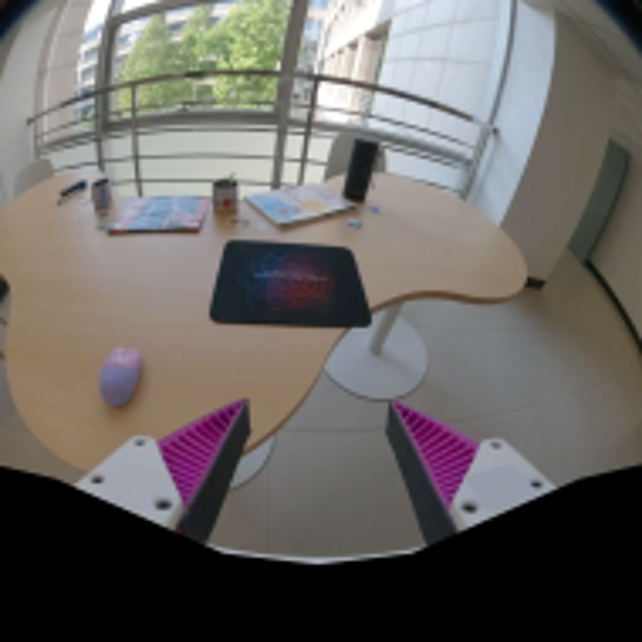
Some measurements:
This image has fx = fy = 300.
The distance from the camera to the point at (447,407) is 129 centimeters.
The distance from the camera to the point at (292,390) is 43 centimeters.
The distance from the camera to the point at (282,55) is 129 centimeters.
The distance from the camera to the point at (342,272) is 64 centimeters.
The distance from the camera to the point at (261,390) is 42 centimeters.
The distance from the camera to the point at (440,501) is 7 centimeters.
